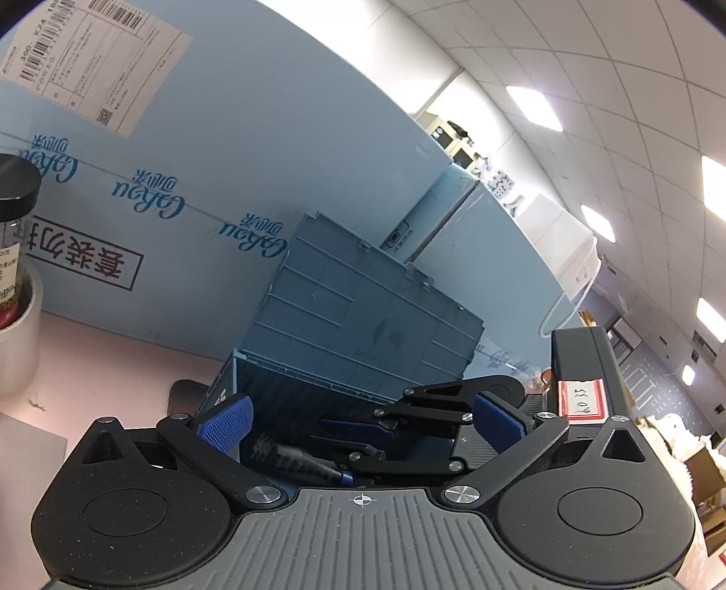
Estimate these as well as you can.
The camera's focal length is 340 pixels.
the box seen at x=291, y=395 z distance from camera: 23.0 cm.
range to the blurred pen seen at x=300, y=461: 24.5 cm.
camera-to-light blue printed carton seen at x=227, y=159 distance: 18.9 cm.
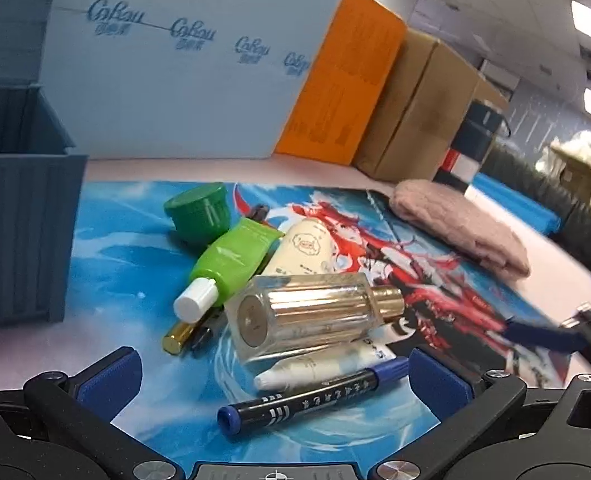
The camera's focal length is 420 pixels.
the blue cap seen at x=391, y=371 z distance from camera: 24.5 cm.
range to the white tube seen at x=311, y=369: 21.9 cm.
camera-to-pink knitted cloth seen at x=461, y=224 distance: 54.7 cm.
